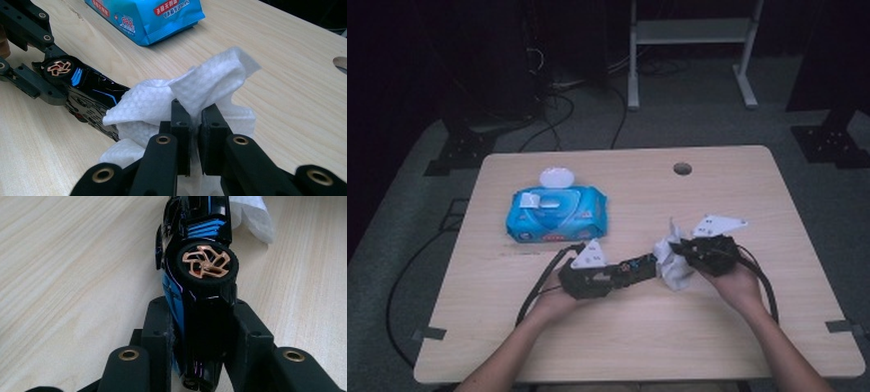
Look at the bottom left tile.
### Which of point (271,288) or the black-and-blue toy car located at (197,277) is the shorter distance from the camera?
black-and-blue toy car located at (197,277)

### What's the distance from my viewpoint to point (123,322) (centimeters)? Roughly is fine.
14

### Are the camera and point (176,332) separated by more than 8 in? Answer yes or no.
no

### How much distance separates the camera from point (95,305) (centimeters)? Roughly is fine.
15

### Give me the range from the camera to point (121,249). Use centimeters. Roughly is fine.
18

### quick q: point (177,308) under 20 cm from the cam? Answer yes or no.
yes

